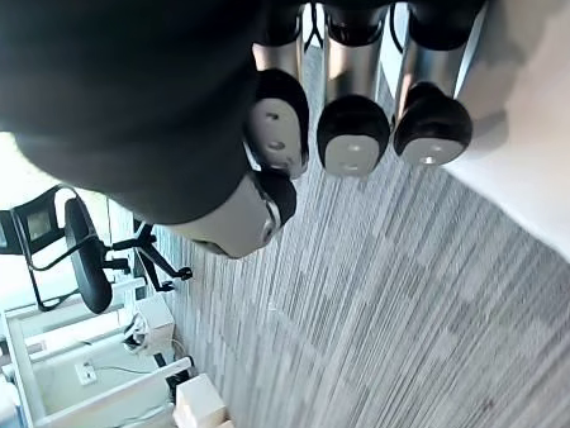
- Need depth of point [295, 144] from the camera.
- 11.8 cm.
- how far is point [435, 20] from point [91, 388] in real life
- 224.2 cm.
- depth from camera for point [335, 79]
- 10.8 cm.
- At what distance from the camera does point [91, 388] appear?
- 191.4 cm.
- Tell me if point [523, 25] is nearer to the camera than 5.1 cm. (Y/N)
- N.
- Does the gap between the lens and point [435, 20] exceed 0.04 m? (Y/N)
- Y.
